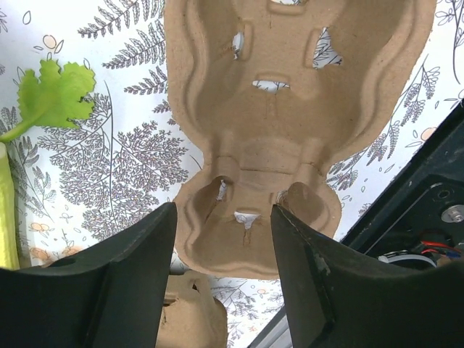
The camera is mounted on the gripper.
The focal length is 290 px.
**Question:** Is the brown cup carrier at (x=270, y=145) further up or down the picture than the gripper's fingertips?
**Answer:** up

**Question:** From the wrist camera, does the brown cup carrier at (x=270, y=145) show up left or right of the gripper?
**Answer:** right

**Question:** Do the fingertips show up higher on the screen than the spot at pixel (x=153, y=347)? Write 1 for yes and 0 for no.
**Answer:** 1

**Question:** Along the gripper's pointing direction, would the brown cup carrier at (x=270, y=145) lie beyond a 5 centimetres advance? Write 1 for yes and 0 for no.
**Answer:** 0

